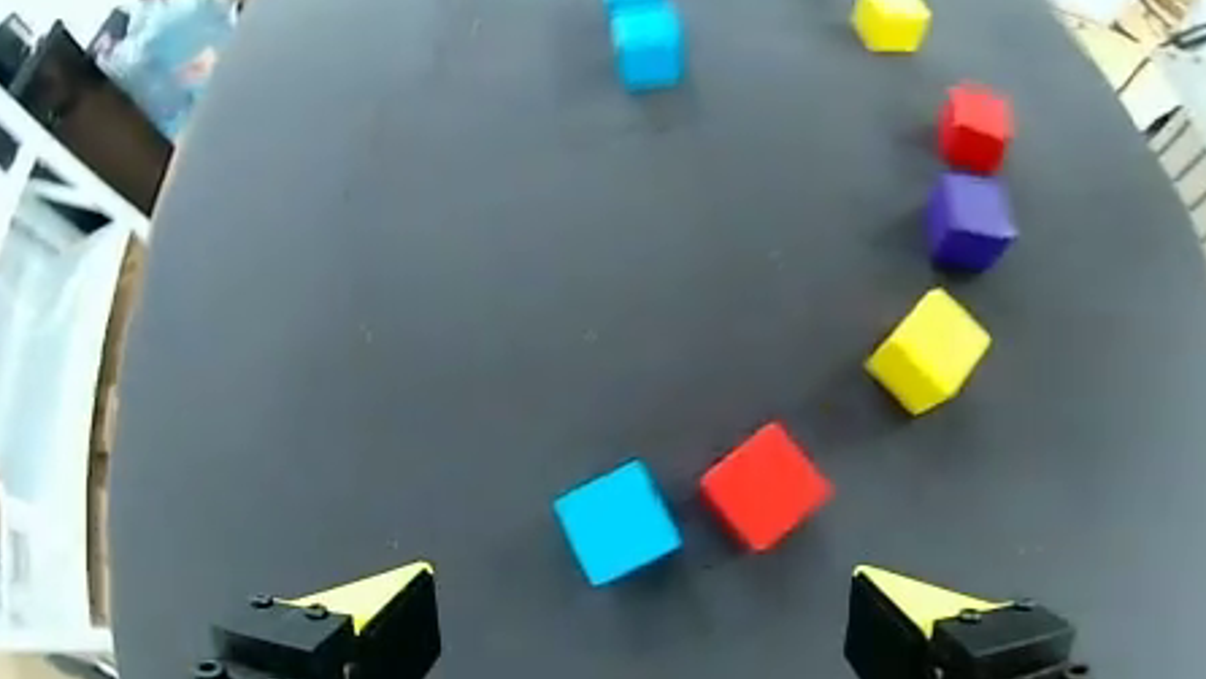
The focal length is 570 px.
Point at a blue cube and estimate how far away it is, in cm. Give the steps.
Pixel: (620, 523)
Edges: (569, 548), (663, 501)
Size in pixels = sqrt((663 - 569)^2 + (548 - 501)^2) = 105 px
Actual size ≈ 3.3 cm
Distance from the camera = focal length * actual size / size in pixels = 570 * 3.3 / 105 = 17.9 cm
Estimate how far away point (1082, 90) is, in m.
0.27
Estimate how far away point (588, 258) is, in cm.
23.6
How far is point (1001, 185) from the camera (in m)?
0.24
